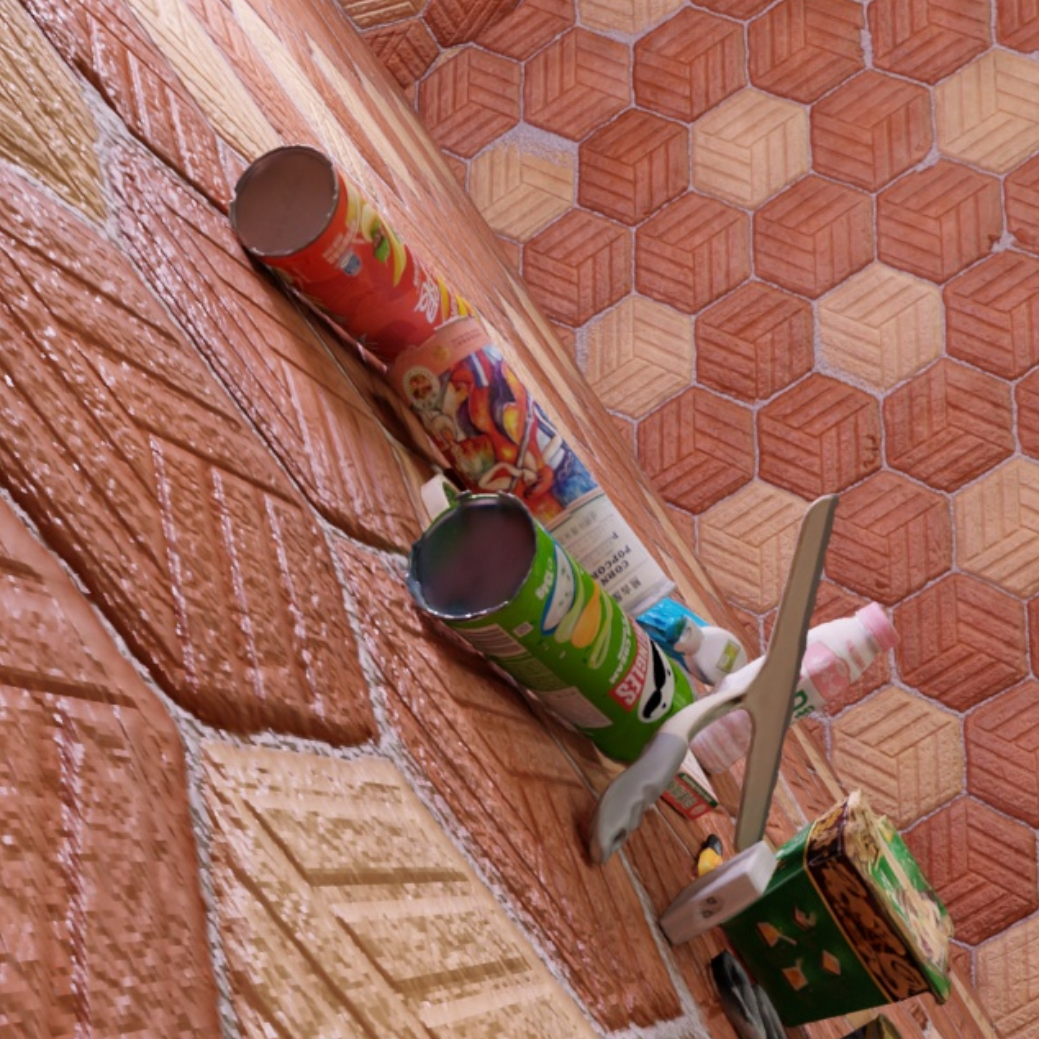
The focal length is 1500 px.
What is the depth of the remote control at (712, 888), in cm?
83.1
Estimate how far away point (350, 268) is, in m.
0.894
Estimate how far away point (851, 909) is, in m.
0.885
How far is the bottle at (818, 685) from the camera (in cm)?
126.8
